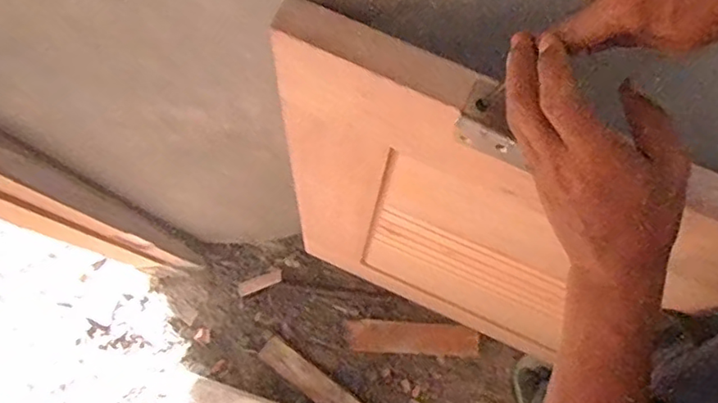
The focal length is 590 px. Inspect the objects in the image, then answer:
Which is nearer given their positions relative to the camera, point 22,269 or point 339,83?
point 339,83

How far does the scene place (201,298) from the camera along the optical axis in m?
1.243

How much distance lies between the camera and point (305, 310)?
1.275 m

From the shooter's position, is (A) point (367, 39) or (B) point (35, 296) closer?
(A) point (367, 39)

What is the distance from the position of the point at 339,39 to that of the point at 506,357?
3.075 feet

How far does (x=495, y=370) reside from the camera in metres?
1.200

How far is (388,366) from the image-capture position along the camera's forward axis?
1.254 metres

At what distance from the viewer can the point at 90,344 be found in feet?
4.097

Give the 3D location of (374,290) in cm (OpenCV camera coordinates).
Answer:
(3.3, 19.1, 126.2)

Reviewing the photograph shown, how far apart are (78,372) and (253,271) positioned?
0.421 m

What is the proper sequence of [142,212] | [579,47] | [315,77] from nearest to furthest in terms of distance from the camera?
[579,47], [315,77], [142,212]

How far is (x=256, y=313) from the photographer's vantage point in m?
1.266

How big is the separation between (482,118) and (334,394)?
909 millimetres

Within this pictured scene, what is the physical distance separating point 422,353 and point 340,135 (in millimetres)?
788

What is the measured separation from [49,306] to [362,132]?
1.053 metres

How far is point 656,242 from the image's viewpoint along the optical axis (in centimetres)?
35.5

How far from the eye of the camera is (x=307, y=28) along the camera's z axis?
1.419 feet

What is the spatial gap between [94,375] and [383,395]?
0.613 meters

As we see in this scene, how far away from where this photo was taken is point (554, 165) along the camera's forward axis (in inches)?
14.06

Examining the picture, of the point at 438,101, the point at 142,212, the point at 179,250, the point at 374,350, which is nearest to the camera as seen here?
the point at 438,101

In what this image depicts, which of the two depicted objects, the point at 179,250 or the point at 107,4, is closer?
the point at 107,4

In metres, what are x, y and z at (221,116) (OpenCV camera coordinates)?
(-0.149, -0.092, 0.637)

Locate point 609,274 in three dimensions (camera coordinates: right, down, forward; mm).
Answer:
(152, 44, 355)
